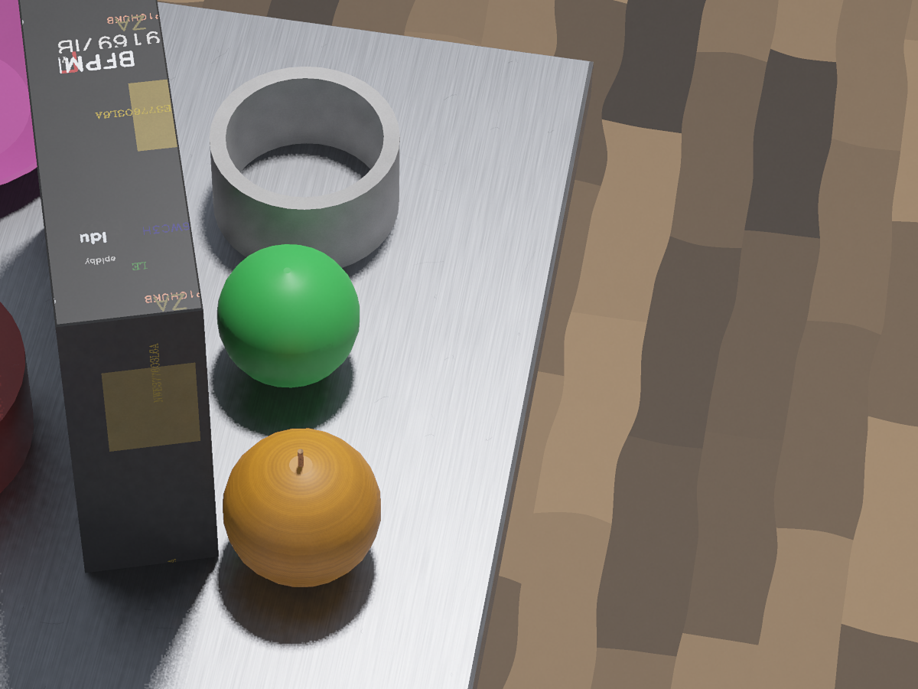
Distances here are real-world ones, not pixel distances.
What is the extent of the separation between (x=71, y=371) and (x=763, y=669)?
91.4 cm

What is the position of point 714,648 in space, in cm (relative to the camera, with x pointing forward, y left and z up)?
(220.1, -17.0, -20.1)

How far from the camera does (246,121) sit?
1.621 metres

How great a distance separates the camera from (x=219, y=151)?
5.204 ft

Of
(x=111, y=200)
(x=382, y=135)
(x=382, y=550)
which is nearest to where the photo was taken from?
(x=111, y=200)

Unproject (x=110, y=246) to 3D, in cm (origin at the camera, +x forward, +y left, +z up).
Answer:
(137.8, 14.5, 4.0)

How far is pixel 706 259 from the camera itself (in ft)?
7.890

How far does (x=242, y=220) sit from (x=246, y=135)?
0.059 metres

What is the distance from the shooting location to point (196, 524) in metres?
1.477

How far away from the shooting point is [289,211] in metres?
1.567

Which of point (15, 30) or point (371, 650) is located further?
point (15, 30)

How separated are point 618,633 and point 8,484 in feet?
2.499

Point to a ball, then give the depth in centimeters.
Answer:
(288, 315), 151.1 centimeters

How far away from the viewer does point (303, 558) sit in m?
1.451

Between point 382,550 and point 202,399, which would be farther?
point 382,550

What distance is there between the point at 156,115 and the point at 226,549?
209 mm

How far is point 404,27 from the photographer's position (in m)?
2.540

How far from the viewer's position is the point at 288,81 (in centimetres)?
161.7
